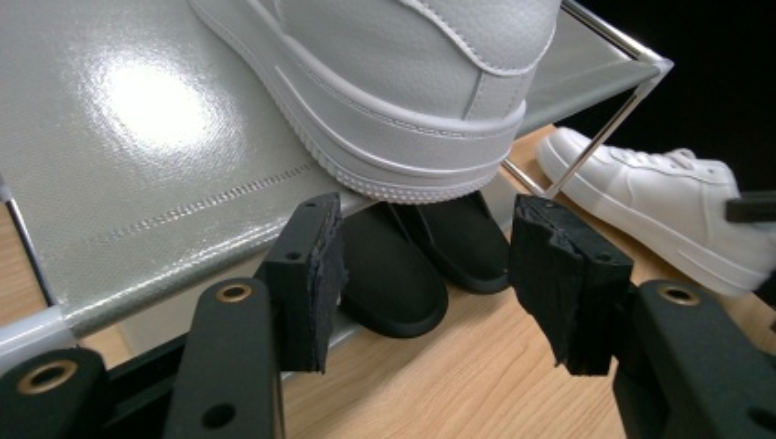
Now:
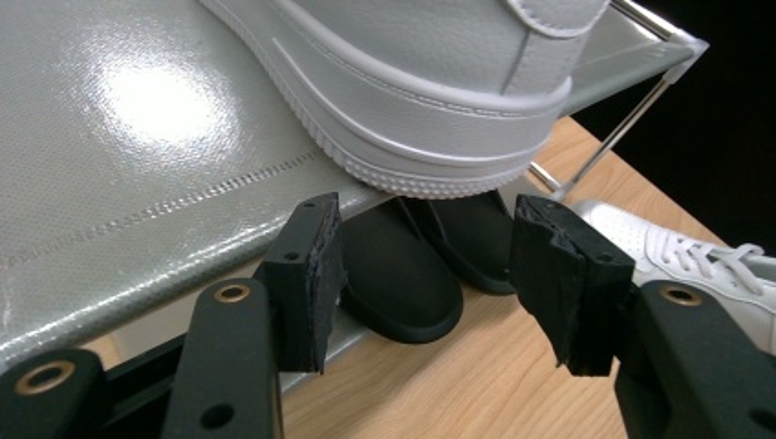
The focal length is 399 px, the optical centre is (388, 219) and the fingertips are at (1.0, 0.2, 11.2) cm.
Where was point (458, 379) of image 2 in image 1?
[442, 374]
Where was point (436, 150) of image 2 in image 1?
[411, 164]
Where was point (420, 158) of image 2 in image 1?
[398, 170]
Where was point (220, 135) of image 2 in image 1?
[230, 149]
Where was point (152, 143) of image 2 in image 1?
[173, 155]
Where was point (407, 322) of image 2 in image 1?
[395, 319]
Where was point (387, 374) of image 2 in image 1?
[375, 367]
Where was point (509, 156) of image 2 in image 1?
[472, 169]
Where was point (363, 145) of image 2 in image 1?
[351, 159]
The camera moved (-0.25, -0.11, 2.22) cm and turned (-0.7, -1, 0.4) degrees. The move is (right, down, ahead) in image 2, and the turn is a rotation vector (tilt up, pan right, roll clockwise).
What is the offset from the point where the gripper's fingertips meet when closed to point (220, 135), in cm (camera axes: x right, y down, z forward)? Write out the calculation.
Same point in image 1: (230, 149)
Lens distortion: small
Corrected for the turn = (230, 149) rotated by (0.7, 1, -0.4) degrees = (237, 146)
Parallax in x = 237 − 220 = 17 px
Pixels from centre = 237 − 388 = -151 px
Depth = (focal length × move right − pixels from centre × move ahead) ÷ parallax = (399 × (-0.25) − (-151) × 2.22) ÷ 17 = (-99.75 − (-335.22)) ÷ 17 = 235.47 ÷ 17 = 13.9 cm
Right of the camera = (x − centre x) × depth ÷ focal length = (220 − 388) × 13.9 ÷ 399 = -5.9 cm
Down from the camera = (y − centre y) × depth ÷ focal length = (135 − 219) × 13.9 ÷ 399 = -2.9 cm
Offset = (right, down, depth) − fingertips = (-5.9, -2.9, 13.9) − (1.0, 0.2, 11.2) = (-6.9, -3.1, 2.7) cm
If I closed now, would that point be between the fingertips? no
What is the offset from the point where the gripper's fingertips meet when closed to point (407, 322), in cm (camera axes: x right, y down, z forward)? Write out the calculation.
Same point in image 1: (395, 319)
Lens distortion: small
Corrected for the turn = (395, 319) rotated by (0.7, 1, -0.4) degrees = (403, 314)
Parallax in y = 314 − 322 = -8 px, too small to triangulate
Estimated depth ≈ 28.7 cm
Right of the camera = (x − centre x) × depth ÷ focal length = (407 − 388) × 28.7 ÷ 399 = 1.4 cm
Down from the camera = (y − centre y) × depth ÷ focal length = (322 − 219) × 28.7 ÷ 399 = 7.4 cm
Offset = (right, down, depth) − fingertips = (1.4, 7.4, 28.7) − (1.0, 0.2, 11.2) = (0.4, 7.2, 17.5) cm
If I closed now, would that point be between the fingertips? no
